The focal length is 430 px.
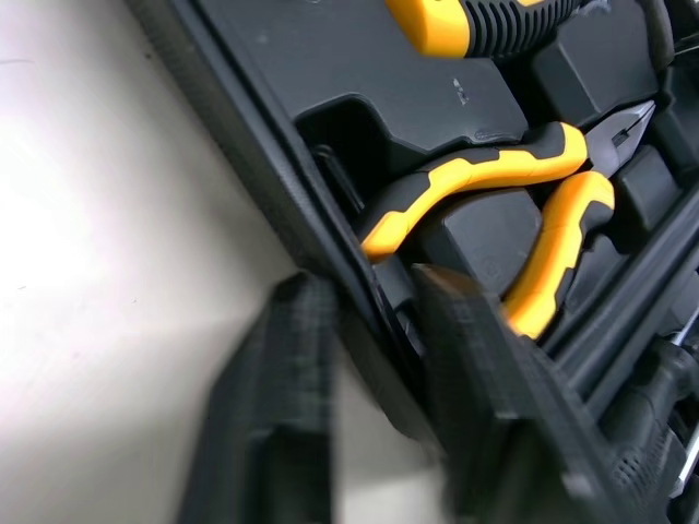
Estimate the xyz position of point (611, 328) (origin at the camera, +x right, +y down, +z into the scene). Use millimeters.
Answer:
(76, 20, 123)

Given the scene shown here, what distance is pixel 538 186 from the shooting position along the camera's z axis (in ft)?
0.426

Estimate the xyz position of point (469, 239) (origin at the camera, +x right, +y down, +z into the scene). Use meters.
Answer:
(0.030, -0.005, 0.108)

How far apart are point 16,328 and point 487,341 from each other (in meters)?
0.091

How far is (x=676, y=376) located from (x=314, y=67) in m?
0.136

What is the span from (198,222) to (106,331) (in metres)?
0.032

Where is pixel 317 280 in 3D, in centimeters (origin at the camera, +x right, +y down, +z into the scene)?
(-0.6, 0.4, 8.1)

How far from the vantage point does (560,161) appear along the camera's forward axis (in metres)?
0.128

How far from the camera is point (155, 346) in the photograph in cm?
9.5

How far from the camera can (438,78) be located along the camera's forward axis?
0.382 feet

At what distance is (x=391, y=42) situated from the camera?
111mm

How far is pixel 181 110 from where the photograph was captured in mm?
107

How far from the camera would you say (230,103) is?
8.3 cm

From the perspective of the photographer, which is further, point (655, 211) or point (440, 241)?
point (655, 211)

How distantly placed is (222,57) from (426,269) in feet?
0.195

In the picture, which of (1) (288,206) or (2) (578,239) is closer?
(1) (288,206)

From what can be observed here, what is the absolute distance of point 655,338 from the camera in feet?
0.444

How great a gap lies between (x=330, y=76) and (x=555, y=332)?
87 millimetres

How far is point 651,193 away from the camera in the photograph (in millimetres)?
154
